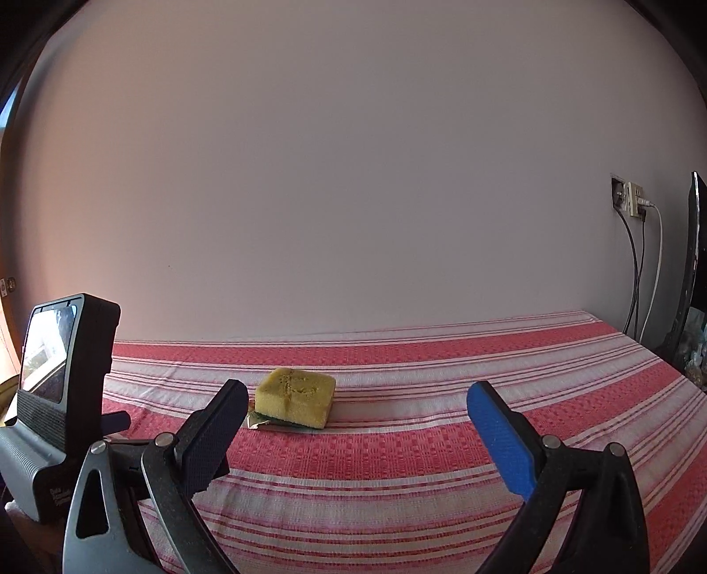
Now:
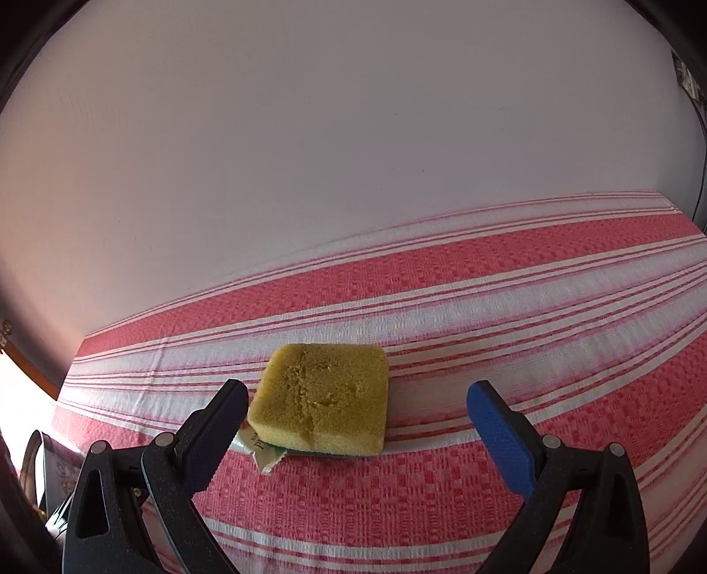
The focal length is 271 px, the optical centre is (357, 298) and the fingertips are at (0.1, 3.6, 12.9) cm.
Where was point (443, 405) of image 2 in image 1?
[364, 416]
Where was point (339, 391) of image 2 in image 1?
[307, 388]
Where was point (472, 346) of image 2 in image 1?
[387, 392]
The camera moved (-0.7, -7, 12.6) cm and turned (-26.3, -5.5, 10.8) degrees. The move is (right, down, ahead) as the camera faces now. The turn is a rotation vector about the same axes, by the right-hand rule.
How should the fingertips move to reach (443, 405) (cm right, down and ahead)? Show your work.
Same point in image 1: (364, 416)
Lens distortion: small
Without the rotation = (364, 416) rotated by (26.3, 5.5, -10.8) degrees = (398, 280)
Shift in y = 280 - 405 = -125 px
Pixels from centre = 280 - 298 = -18 px
Depth = (focal length × move down - pixels from centre × move ahead) / shift = (271 × (-7) - (-18) × 12.6) / (-125) = (-1897 - (-226.8)) / (-125) = -1670.2 / (-125) = 13.4 cm
Right of the camera ≈ 4.7 cm
Down from the camera ≈ 5.8 cm
From the fingertips = (right, down, depth) - fingertips = (4.7, 5.8, 13.4) - (0.1, 3.6, 12.9) = (4.6, 2.2, 0.5) cm
Between the fingers? no
